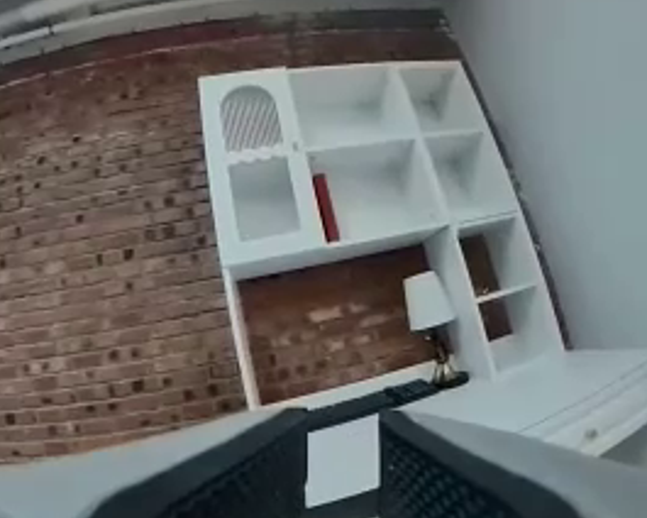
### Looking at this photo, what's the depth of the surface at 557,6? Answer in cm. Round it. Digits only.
101

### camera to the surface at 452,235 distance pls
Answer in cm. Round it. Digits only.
112

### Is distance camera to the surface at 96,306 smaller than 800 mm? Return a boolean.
False

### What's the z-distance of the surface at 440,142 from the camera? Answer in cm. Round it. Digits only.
124

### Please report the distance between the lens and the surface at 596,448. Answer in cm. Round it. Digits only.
66

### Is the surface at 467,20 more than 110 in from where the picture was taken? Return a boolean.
False

